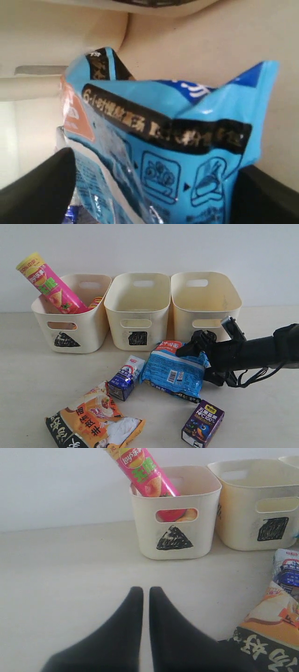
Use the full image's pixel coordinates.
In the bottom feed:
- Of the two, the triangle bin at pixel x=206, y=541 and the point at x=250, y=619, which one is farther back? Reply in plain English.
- The triangle bin at pixel x=206, y=541, I'd say.
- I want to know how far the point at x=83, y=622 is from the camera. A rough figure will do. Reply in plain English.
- Looks like 0.36 meters.
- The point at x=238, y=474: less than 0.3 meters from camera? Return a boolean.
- False
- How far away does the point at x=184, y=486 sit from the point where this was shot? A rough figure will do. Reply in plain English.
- About 0.63 meters from the camera.
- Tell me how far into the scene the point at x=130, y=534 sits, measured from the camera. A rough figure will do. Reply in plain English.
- It's 0.60 meters away.
